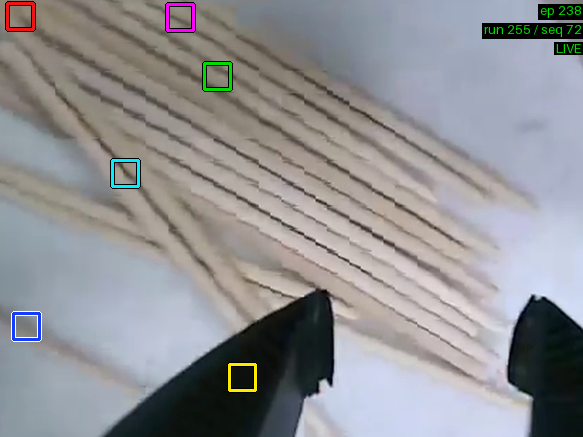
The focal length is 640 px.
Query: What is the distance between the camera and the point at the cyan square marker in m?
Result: Approximately 0.199m
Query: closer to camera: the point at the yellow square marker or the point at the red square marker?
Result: The point at the yellow square marker
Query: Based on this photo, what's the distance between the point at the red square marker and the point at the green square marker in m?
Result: Approximately 0.058m
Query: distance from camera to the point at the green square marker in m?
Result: Approximately 0.203m
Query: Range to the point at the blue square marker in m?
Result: Approximately 0.200m
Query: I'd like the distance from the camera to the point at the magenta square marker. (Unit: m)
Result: Approximately 0.202m
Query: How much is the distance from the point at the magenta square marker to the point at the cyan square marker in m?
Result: Approximately 0.051m
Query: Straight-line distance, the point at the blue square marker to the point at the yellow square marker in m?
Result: Approximately 0.117m
